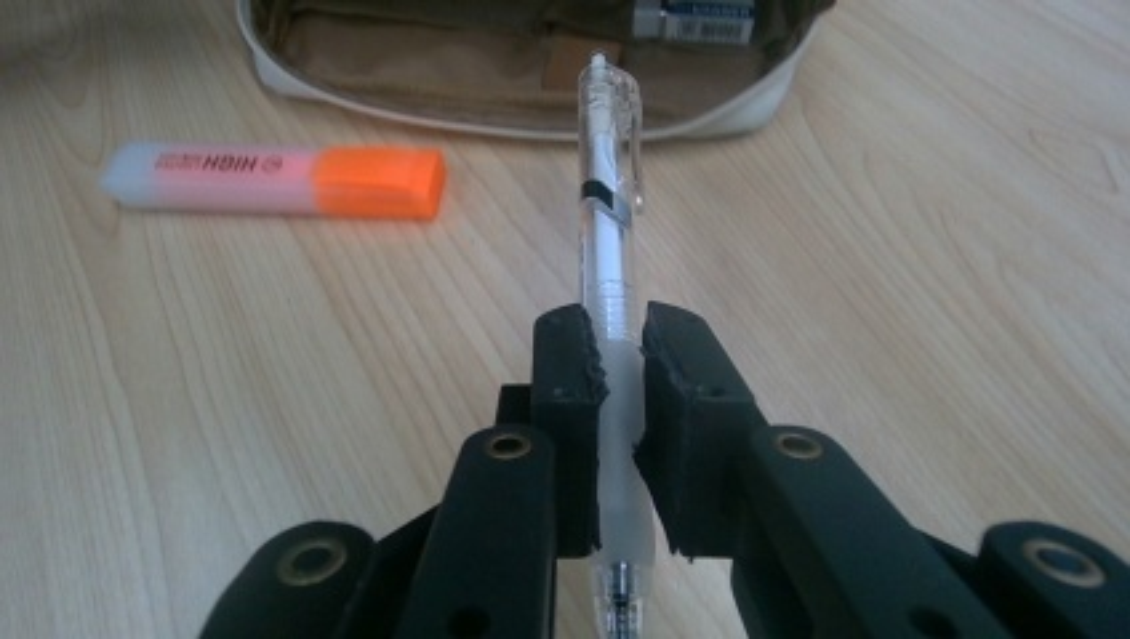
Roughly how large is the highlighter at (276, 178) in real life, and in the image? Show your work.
Real size ≈ 12.0 cm
Endpoints: (105, 172), (443, 184)
Apparent size = √((443 - 105)² + (184 - 172)²) = 338 px
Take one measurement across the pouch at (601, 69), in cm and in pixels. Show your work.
Real size ≈ 19.0 cm
Endpoints: (257, 69), (792, 69)
Apparent size = 792 - 257 = 535 px
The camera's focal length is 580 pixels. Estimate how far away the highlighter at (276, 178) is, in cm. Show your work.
Depth = focal length · real size / apparent size = 580 · 12.0 / 338 = 20.6 cm
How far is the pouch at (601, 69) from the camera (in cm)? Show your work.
Depth = focal length · real size / apparent size = 580 · 19.0 / 535 = 20.6 cm
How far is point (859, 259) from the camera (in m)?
0.173
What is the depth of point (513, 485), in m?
0.062
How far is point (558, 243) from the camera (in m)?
0.184
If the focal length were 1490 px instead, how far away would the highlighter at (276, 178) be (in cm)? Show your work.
Depth = focal length · real size / apparent size = 1490 · 12.0 / 338 = 52.9 cm
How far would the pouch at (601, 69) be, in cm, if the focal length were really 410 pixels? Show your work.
Depth = focal length · real size / apparent size = 410 · 19.0 / 535 = 14.6 cm
